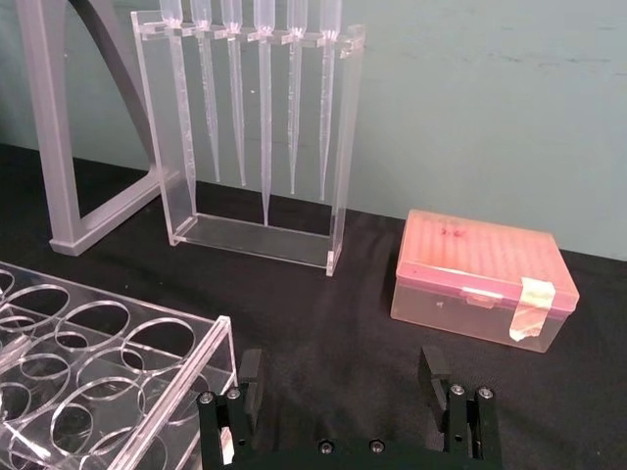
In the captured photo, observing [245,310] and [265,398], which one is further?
[245,310]

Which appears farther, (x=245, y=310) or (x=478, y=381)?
(x=245, y=310)

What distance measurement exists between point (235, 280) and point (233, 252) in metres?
0.039

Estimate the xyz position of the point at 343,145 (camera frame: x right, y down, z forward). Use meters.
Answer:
(0.023, -0.068, 0.292)

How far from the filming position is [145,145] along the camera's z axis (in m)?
0.430

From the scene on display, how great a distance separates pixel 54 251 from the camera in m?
0.351

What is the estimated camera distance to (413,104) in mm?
652

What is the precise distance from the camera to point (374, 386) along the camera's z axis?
0.246 metres

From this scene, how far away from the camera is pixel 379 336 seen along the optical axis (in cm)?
27.9

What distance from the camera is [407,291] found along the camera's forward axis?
273mm

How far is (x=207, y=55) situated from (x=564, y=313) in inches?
12.06

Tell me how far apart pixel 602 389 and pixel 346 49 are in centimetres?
27.9

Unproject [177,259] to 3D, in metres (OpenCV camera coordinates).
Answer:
(-0.118, 0.021, 0.338)

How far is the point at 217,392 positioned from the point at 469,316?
17.8cm

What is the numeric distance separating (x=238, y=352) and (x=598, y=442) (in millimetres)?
224

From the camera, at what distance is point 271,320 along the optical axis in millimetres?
286

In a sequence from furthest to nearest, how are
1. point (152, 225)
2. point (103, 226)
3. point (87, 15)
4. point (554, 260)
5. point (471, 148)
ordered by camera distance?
point (471, 148) > point (152, 225) > point (103, 226) > point (87, 15) > point (554, 260)

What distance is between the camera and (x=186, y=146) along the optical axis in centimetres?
32.9

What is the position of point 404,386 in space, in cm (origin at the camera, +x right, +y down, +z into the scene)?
(5.9, 9.7, 24.7)

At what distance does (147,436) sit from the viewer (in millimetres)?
140

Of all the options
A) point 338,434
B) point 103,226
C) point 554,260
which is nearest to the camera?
point 338,434

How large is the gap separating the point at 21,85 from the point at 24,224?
63.7 cm

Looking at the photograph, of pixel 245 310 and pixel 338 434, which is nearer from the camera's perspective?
pixel 338 434
